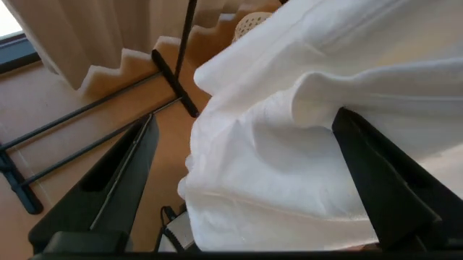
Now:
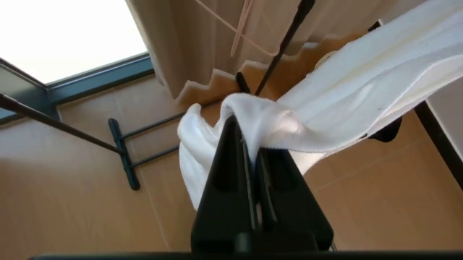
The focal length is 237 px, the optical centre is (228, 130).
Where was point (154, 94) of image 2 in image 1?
[45, 86]
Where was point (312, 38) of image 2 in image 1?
[227, 7]
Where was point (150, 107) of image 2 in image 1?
[42, 102]
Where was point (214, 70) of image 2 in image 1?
[123, 50]
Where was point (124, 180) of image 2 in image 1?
[16, 204]
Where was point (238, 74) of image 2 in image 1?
[153, 52]
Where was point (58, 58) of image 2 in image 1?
out of view
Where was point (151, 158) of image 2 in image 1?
[55, 167]
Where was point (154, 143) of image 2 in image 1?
[56, 147]
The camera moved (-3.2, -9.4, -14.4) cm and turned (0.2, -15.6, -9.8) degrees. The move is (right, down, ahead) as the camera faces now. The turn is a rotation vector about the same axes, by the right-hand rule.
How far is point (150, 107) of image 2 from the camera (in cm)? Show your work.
Same point in image 1: (42, 102)
Lens distortion: small
Without the rotation = (42, 102) rotated by (-0.2, 15.6, 9.8) degrees = (135, 85)
Shift in y = 85 - 107 = -22 px
Pixels from centre = 85 - 130 = -45 px
Depth = (focal length · move down - pixels from centre · move ahead) / shift = (237 · (-9.4) - (-45) · (-14.4)) / (-22) = (-2227.8 - 648) / (-22) = -2875.8 / (-22) = 130.7 cm
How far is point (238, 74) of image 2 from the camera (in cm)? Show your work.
Same point in image 1: (153, 52)
Lens distortion: small
Without the rotation = (153, 52) rotated by (-0.2, 15.6, 9.8) degrees = (233, 50)
Shift in y = 50 - 74 = -24 px
Pixels from centre = 50 - 130 = -80 px
Depth = (focal length · move down - pixels from centre · move ahead) / shift = (237 · (-9.4) - (-80) · (-14.4)) / (-24) = (-2227.8 - 1152) / (-24) = -3379.8 / (-24) = 140.8 cm
